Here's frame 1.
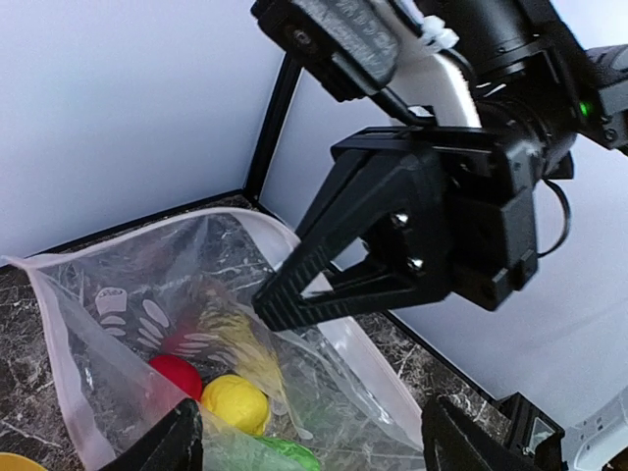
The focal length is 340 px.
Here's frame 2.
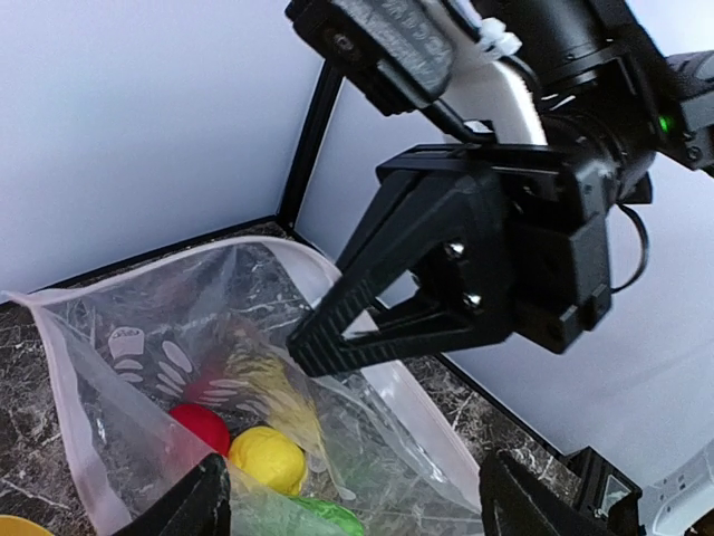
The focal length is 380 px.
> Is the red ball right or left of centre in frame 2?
Left
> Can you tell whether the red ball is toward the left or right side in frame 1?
Left
